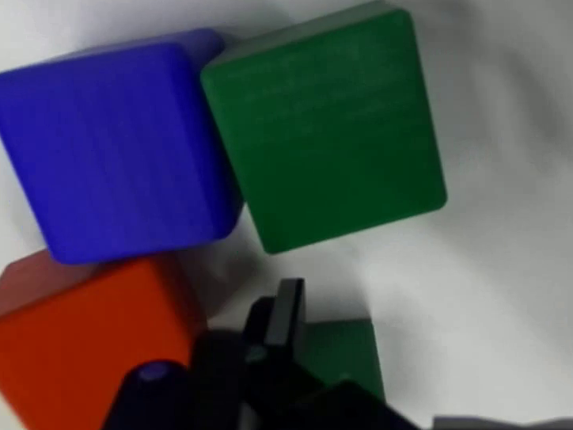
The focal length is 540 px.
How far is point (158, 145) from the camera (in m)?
0.130
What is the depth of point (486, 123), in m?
0.183
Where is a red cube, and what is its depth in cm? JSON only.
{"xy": [84, 359], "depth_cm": 15.6}
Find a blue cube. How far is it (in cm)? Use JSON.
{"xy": [111, 154], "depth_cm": 13.1}
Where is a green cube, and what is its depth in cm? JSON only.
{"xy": [352, 355], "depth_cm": 19.3}
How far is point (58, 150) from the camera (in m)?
0.130
